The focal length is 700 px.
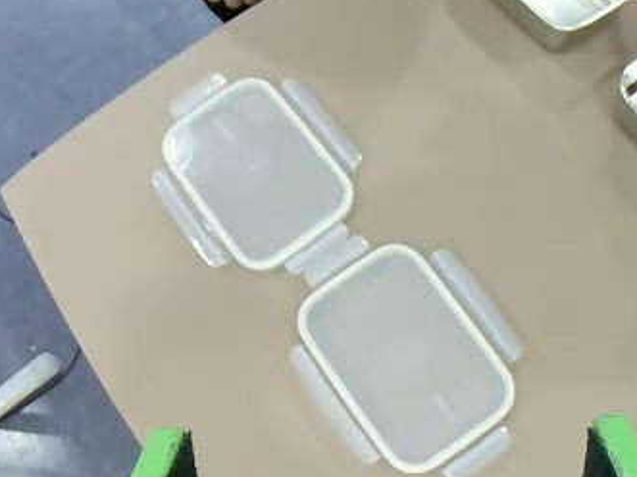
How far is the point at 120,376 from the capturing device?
0.630 m

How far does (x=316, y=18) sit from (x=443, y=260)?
0.982 ft

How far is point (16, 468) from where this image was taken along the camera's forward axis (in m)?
1.482

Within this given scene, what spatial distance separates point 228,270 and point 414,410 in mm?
214

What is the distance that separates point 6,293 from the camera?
63.86 inches

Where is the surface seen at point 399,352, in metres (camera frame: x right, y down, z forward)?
(0.070, 0.101, 0.606)

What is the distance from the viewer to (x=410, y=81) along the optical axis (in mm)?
688

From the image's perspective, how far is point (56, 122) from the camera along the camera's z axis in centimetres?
176.7

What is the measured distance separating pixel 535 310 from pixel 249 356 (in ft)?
0.857

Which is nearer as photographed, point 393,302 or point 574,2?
point 393,302

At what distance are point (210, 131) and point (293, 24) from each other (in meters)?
0.151

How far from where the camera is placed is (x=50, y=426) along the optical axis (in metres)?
1.505

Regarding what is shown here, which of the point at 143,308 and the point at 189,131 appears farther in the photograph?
the point at 189,131

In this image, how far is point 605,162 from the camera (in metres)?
0.638

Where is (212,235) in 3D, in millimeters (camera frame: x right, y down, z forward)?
(-100, -3, 656)

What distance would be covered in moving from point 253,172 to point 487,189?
0.738 ft

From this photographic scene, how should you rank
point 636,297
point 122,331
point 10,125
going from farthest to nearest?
point 10,125 → point 122,331 → point 636,297

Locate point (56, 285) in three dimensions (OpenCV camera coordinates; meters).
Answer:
(-0.263, 0.046, 0.667)

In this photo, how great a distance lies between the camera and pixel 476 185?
645 millimetres

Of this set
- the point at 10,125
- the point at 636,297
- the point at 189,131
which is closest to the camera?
the point at 636,297

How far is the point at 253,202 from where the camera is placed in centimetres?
66.1

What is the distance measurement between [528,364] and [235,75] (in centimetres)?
41.0
